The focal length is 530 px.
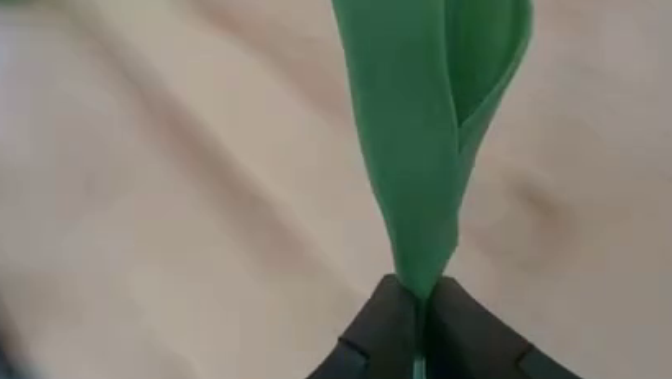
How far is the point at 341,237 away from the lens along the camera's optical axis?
0.655ft

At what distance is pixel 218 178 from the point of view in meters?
0.23

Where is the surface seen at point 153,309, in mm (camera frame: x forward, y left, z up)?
(246, 83, -55)

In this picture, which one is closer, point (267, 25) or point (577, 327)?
point (577, 327)

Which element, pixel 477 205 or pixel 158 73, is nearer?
pixel 477 205

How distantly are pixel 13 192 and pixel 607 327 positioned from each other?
0.942 ft

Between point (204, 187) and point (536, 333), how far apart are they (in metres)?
0.14

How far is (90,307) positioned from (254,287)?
99 mm

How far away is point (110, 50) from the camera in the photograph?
250 millimetres

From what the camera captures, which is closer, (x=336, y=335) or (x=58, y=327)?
(x=336, y=335)

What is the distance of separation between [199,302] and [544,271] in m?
0.14

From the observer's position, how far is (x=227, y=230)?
0.736 feet

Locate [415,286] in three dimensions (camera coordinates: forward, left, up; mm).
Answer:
(97, -15, -18)

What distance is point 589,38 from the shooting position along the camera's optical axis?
0.516ft

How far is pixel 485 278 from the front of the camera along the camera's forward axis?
0.574 feet

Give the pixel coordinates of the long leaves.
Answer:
(412, 102)

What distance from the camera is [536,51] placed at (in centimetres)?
16.4

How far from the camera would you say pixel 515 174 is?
169mm
